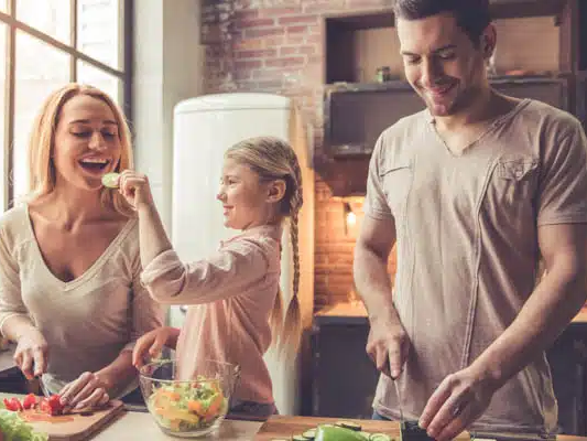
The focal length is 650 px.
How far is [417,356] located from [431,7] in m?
0.72

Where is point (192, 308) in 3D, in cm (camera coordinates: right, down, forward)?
(-24, 20, 151)

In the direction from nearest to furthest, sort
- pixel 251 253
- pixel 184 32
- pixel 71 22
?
pixel 251 253 < pixel 71 22 < pixel 184 32

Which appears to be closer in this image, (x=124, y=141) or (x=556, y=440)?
(x=556, y=440)

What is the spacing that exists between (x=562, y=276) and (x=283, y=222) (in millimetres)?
666

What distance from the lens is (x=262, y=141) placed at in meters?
1.59

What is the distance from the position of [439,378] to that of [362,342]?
1991mm

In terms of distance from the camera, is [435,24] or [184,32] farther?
[184,32]

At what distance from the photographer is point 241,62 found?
165 inches

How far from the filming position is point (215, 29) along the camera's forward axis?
425 centimetres

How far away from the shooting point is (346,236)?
4018 mm

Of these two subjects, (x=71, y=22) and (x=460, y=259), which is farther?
(x=71, y=22)

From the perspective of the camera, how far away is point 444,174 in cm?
138

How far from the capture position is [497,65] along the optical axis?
3.83m

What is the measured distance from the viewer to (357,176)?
399 centimetres

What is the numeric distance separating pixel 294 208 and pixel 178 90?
8.48ft

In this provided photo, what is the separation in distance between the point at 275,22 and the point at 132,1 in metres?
0.89

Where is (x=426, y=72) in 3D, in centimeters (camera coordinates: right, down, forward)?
(27, -30, 132)

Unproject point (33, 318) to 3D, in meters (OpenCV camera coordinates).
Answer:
(-0.64, 0.24, 1.59)

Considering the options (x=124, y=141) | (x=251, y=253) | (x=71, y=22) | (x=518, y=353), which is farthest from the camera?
(x=71, y=22)

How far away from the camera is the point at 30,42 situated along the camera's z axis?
2.97 metres

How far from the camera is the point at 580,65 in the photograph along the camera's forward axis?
357 centimetres

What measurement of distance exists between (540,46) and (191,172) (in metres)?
2.14
